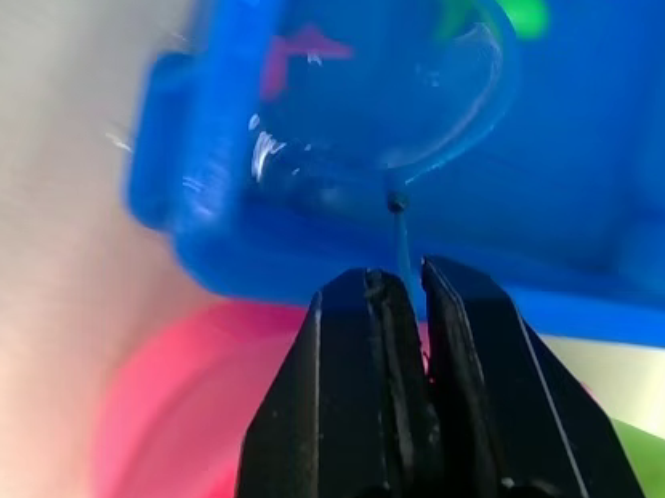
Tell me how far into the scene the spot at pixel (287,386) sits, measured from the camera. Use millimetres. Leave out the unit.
66
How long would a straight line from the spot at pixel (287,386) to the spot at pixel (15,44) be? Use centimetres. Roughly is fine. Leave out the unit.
13
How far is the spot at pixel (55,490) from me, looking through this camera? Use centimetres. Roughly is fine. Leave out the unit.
17
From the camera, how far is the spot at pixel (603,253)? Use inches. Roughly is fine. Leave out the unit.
9
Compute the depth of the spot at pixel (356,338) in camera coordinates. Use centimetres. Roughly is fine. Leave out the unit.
7
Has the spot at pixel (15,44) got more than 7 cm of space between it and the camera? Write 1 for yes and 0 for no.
1
